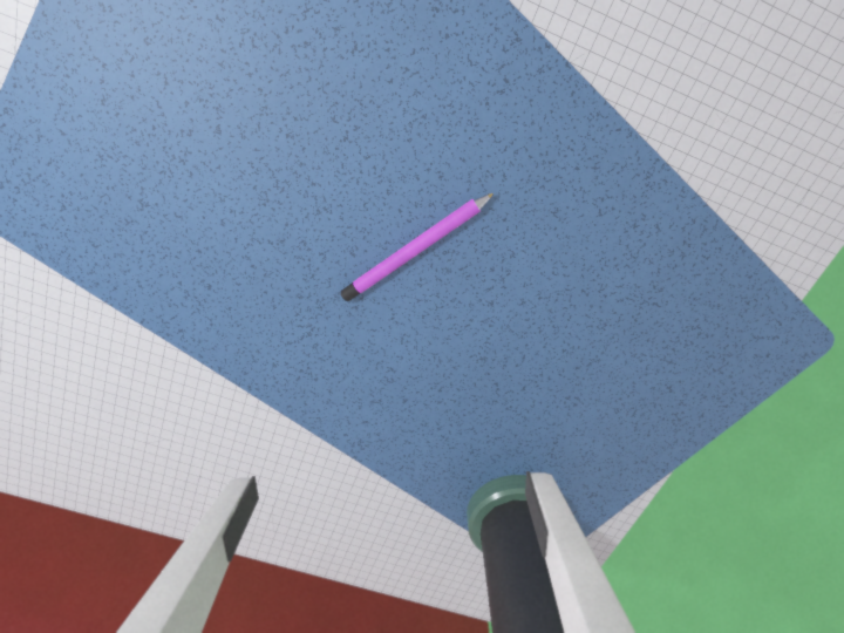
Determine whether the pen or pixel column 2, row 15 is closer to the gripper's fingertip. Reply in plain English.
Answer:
Looking at the pen and pixel column 2, row 15, the one closer to the robot's fingers is the pen.
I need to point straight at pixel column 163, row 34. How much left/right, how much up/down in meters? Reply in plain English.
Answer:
Relative to where the gripper currently aims, pixel column 163, row 34 lies 0.15 m left and 0.14 m up.
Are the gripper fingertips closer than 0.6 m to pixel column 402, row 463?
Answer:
Yes.
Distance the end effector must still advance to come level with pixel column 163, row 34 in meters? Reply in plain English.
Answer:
Counting only the direction the gripper points, pixel column 163, row 34 is ahead of the jaw tips by 0.24 m.
